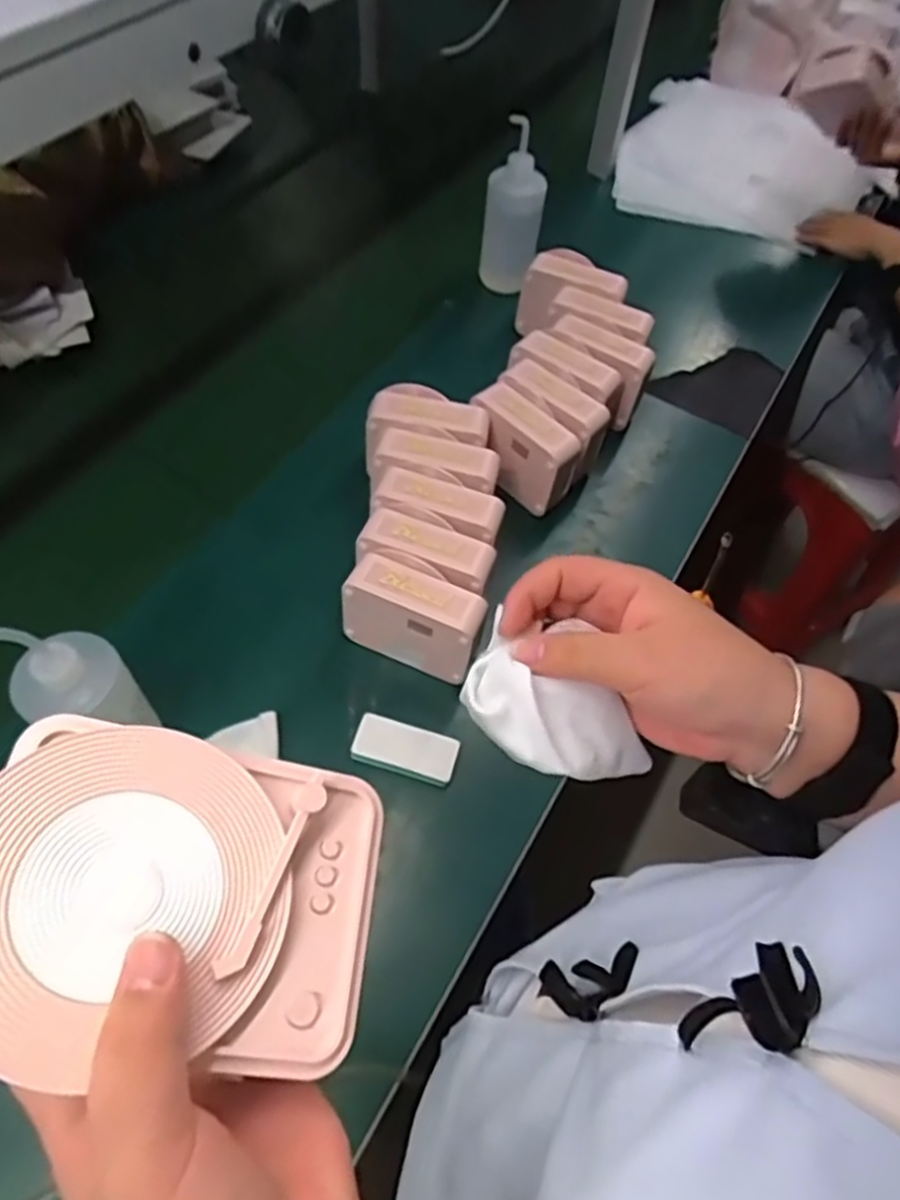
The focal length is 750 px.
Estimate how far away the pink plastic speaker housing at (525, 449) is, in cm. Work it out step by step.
Edge pixels: (471, 401), (572, 479)
Physical size ≈ 14.1 cm
Apparent size = √((572 - 471)² + (479 - 401)²) = 128 px
Distance from the camera = focal length × physical size / apparent size = 750 × 14.1 / 128 = 82.6 cm
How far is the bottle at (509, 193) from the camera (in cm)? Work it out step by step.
Edge pixels: (524, 116), (505, 294)
Physical size ≈ 23.7 cm
Apparent size = √((524 - 505)² + (294 - 116)²) = 179 px
Distance from the camera = focal length × physical size / apparent size = 750 × 23.7 / 179 = 99.3 cm
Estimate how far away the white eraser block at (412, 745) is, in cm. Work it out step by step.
Edge pixels: (355, 734), (455, 765)
Physical size ≈ 9.5 cm
Apparent size = √((455 - 355)² + (765 - 734)²) = 105 px
Distance from the camera = focal length × physical size / apparent size = 750 × 9.5 / 105 = 67.9 cm
